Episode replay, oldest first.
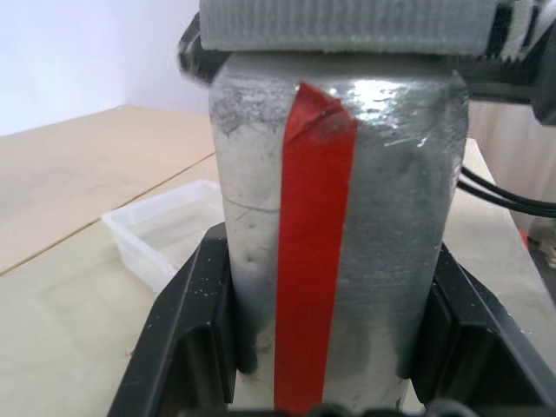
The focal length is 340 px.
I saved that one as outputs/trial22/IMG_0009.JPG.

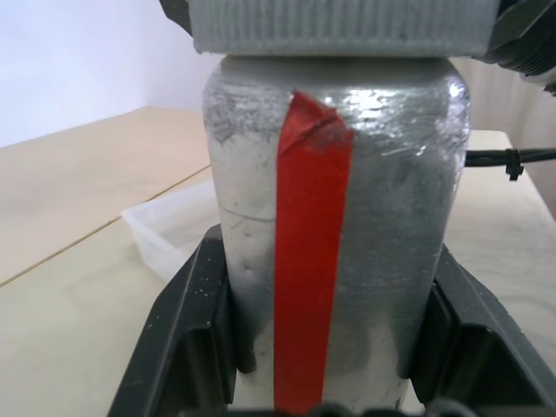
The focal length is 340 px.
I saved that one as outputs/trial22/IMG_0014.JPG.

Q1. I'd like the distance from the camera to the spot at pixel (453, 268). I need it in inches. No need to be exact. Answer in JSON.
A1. {"estimate_in": 3}

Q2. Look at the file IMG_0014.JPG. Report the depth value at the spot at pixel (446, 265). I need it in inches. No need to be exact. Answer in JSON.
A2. {"estimate_in": 3}

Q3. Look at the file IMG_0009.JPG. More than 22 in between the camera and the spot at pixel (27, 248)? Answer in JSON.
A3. {"estimate": false}

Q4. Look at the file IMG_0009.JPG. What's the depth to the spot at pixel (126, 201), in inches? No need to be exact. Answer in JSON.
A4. {"estimate_in": 14}

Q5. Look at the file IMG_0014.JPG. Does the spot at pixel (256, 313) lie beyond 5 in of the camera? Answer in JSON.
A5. {"estimate": false}

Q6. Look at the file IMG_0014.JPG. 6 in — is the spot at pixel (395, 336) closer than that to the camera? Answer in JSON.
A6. {"estimate": true}

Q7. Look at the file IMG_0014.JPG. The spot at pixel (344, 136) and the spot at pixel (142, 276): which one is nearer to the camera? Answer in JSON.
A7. {"estimate": "spot at pixel (344, 136)"}

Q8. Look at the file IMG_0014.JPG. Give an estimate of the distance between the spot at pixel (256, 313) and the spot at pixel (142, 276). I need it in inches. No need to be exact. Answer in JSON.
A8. {"estimate_in": 8}

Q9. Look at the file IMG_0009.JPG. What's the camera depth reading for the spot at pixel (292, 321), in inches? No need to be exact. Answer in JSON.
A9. {"estimate_in": 2}

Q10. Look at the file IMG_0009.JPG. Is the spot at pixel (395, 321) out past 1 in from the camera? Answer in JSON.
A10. {"estimate": true}

